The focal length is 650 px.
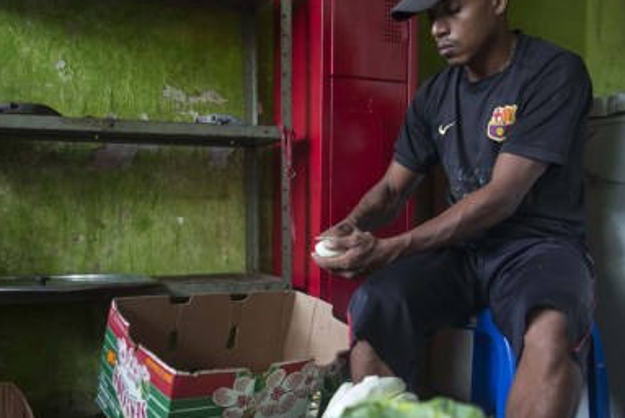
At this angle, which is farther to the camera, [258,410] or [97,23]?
[97,23]

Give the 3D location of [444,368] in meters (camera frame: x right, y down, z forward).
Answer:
(0.45, 0.54, 2.19)

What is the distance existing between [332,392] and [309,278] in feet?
1.89

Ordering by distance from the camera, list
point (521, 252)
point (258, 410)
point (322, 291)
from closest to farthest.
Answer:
point (258, 410)
point (521, 252)
point (322, 291)

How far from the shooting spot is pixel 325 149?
206 cm

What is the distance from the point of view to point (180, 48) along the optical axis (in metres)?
2.29

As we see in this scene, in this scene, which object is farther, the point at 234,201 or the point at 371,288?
the point at 234,201

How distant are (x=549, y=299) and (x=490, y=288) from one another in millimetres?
267

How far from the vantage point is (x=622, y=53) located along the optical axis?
2857 millimetres

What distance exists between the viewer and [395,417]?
861mm

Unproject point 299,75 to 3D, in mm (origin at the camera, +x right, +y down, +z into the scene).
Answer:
(-45, -442, 2216)

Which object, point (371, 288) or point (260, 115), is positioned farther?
point (260, 115)

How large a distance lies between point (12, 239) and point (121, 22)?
81 centimetres

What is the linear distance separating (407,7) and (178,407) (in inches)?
45.9

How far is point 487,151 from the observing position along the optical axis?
5.67ft

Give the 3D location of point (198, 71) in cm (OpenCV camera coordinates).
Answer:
(-40, -48, 232)

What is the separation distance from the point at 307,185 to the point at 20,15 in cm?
106

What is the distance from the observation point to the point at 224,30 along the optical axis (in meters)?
2.36

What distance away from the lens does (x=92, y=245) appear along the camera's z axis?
7.10 feet

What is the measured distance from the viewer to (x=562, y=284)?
141cm

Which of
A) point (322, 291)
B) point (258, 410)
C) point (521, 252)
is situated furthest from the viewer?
point (322, 291)

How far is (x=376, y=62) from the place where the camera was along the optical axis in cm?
212

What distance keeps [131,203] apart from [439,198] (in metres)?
1.07
